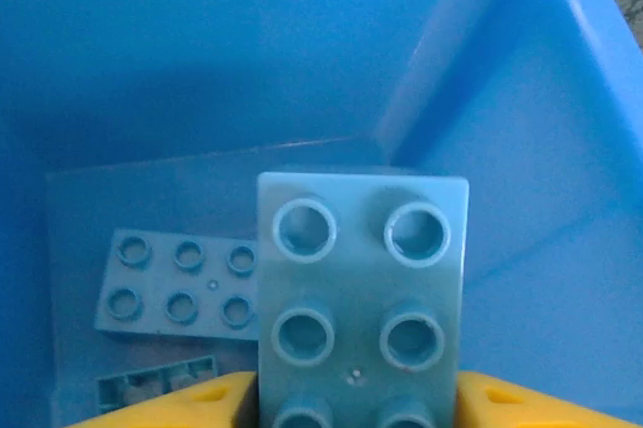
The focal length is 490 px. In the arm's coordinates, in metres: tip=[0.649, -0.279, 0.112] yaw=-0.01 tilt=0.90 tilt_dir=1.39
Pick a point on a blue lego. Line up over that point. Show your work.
Blue lego: at (361, 315)
Where the gripper would land: (355, 399)
Error right in the picture ≈ -0.004 m
Error up in the picture ≈ 0.010 m
Picture right, in the arm's axes = (cos(yaw), sin(yaw)) = (cos(-0.01), sin(-0.01)) = (1.000, -0.010)
Picture up, in the arm's axes = (-sin(yaw), cos(yaw)) = (0.010, 1.000)
Move = error right * picture right + error up * picture up = -0.004 * (1.000, -0.010) + 0.010 * (0.010, 1.000) = (-0.004, 0.010) m
New position = tip + move = (0.649, -0.279) + (-0.004, 0.010) = (0.645, -0.269) m
Length of the move = sqrt((-0.004)^2 + 0.010^2) = 0.011 m
Lined up before moving (within 0.02 m)? 0.011 < 0.02, so yes
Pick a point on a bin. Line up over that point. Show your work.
Bin: at (592, 166)
Where the gripper would land: (355, 399)
Error right in the picture ≈ 0.045 m
Error up in the picture ≈ 0.043 m
Picture right, in the arm's axes = (cos(yaw), sin(yaw)) = (cos(-0.01), sin(-0.01)) = (1.000, -0.010)
Picture up, in the arm's axes = (-sin(yaw), cos(yaw)) = (0.010, 1.000)
Move = error right * picture right + error up * picture up = 0.045 * (1.000, -0.010) + 0.043 * (0.010, 1.000) = (0.045, 0.043) m
New position = tip + move = (0.649, -0.279) + (0.045, 0.043) = (0.694, -0.236) m
Length of the move = sqrt(0.045^2 + 0.043^2) = 0.062 m
Lined up before moving (within 0.02 m)? 0.062 >= 0.02, so no
